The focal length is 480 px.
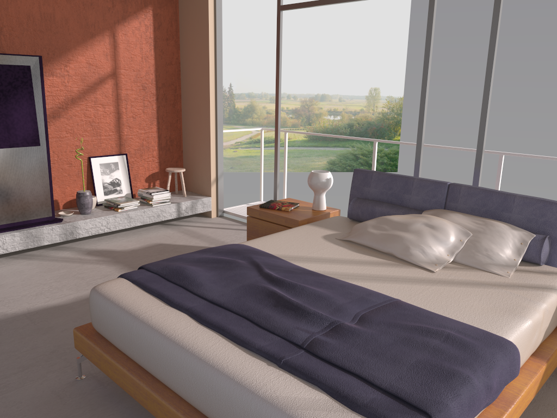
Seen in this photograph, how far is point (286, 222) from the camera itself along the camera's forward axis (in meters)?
4.02

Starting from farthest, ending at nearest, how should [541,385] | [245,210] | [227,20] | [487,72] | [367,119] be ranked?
1. [367,119]
2. [227,20]
3. [245,210]
4. [487,72]
5. [541,385]

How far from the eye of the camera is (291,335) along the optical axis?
2023 millimetres

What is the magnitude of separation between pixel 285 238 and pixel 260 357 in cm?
156

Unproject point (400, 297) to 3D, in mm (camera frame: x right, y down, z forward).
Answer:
(627, 456, 2489)

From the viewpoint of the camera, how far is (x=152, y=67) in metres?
5.74

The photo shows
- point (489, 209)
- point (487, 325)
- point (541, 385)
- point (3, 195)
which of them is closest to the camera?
point (487, 325)

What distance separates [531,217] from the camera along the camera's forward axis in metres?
3.13

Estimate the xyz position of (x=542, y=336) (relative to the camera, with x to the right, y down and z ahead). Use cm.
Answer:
(135, 65, 247)

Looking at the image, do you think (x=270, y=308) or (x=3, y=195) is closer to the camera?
(x=270, y=308)

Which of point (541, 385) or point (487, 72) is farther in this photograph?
point (487, 72)

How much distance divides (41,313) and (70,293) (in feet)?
1.19

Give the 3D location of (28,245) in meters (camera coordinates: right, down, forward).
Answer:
(-2.34, 0.34, 4.52)

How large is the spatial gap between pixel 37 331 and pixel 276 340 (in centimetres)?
202

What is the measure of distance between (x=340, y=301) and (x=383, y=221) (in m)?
1.12

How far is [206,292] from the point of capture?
244 cm

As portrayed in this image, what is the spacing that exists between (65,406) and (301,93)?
69.3 ft

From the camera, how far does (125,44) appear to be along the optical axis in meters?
5.45

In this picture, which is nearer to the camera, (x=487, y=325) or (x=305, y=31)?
(x=487, y=325)

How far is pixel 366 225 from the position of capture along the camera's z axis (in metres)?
3.36

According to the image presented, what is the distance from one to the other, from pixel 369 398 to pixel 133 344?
3.78 feet

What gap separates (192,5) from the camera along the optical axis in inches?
223

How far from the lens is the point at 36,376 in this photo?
2723mm
